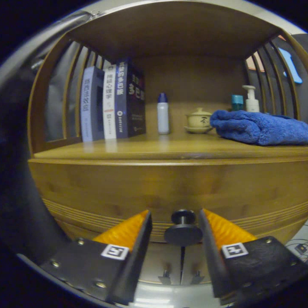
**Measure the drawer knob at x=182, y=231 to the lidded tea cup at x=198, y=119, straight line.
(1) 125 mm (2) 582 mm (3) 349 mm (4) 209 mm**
(3) 349 mm

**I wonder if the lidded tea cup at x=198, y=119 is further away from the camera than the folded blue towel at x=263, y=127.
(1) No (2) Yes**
(2) Yes

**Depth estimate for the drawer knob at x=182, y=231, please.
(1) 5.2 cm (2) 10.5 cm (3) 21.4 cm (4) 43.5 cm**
(2) 10.5 cm

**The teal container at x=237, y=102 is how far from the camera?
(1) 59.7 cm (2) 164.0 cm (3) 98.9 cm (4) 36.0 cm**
(4) 36.0 cm

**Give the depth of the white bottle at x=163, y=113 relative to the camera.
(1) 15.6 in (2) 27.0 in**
(1) 15.6 in

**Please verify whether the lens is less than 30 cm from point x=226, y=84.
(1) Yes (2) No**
(2) No

